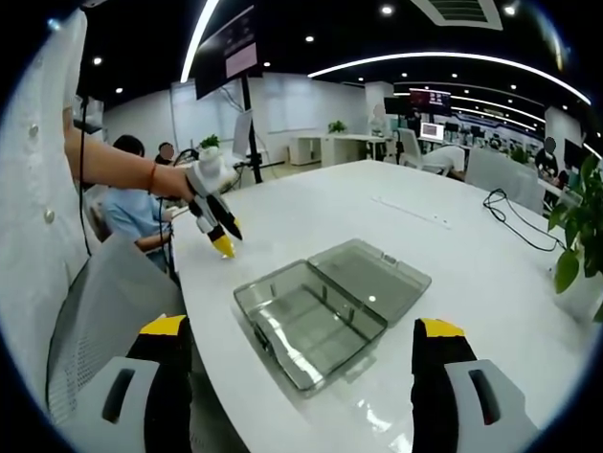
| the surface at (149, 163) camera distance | 27 cm |
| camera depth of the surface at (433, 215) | 48 cm |
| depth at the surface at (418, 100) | 192 cm |
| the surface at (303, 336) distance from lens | 22 cm |
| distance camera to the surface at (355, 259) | 32 cm |
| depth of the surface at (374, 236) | 42 cm |
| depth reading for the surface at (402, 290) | 25 cm |
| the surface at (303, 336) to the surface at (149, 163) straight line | 37 cm |
